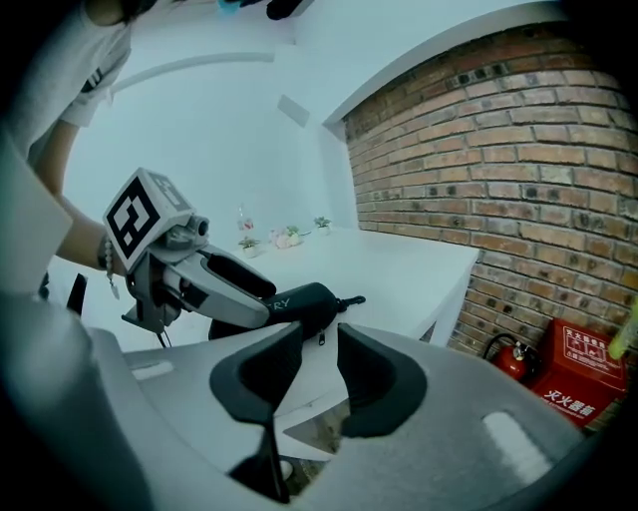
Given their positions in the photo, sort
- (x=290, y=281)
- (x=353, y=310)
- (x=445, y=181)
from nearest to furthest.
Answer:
(x=353, y=310) → (x=290, y=281) → (x=445, y=181)

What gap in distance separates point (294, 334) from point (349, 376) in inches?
1.94

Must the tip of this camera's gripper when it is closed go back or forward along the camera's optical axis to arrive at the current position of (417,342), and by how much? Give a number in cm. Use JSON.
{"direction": "back", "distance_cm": 3.9}

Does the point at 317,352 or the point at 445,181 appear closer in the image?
the point at 317,352

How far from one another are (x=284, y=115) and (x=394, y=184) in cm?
82.0

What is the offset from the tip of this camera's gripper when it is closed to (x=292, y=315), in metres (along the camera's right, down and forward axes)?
(-0.022, 0.017, 0.044)

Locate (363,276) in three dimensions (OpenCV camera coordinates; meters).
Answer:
(0.089, 0.056, 0.297)

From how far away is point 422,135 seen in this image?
1.490ft

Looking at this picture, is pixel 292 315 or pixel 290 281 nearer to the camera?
pixel 292 315

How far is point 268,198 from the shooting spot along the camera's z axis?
84.0 centimetres

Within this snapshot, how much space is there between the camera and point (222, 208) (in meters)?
0.736

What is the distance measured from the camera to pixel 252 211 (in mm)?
812

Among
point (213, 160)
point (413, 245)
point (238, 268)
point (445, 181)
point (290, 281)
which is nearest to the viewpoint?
point (238, 268)

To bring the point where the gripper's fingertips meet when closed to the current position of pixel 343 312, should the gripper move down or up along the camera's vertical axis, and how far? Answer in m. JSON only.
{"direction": "down", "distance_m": 0.039}

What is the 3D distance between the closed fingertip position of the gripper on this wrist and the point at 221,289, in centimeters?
7.8

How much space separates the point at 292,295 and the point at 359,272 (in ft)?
0.609

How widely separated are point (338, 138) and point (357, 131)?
138 mm

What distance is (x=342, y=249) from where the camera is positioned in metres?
0.492

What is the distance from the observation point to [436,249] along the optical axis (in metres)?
0.342

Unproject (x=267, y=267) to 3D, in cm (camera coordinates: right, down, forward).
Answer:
(-15.8, 5.6, 44.3)

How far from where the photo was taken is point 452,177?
419mm

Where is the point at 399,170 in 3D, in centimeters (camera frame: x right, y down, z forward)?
(37.3, -37.2, 61.2)

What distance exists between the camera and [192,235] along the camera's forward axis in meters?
0.136

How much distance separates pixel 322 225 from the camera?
693 millimetres

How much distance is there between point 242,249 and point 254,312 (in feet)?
1.606

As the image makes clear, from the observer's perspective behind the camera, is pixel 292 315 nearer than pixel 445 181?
Yes

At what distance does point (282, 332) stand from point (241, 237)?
612 mm
